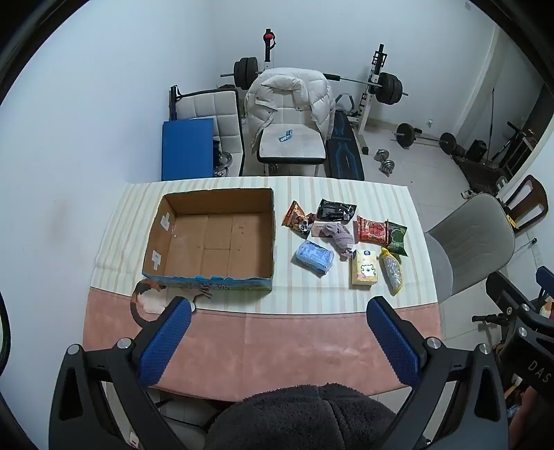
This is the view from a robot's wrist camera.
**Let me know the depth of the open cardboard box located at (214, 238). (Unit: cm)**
Its depth is about 58.5 cm.

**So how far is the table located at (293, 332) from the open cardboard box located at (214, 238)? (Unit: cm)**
Around 33.5 cm.

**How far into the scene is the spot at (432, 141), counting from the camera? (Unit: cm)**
I'd estimate 204.5 cm.

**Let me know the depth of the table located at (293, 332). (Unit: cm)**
The depth is 47.5 cm.

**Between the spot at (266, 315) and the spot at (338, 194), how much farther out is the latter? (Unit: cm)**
The spot at (338, 194) is farther by 18.4 cm.

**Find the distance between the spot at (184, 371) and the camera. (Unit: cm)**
It's 40.6 cm away.

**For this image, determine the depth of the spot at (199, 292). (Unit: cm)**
51.5 cm, roughly.

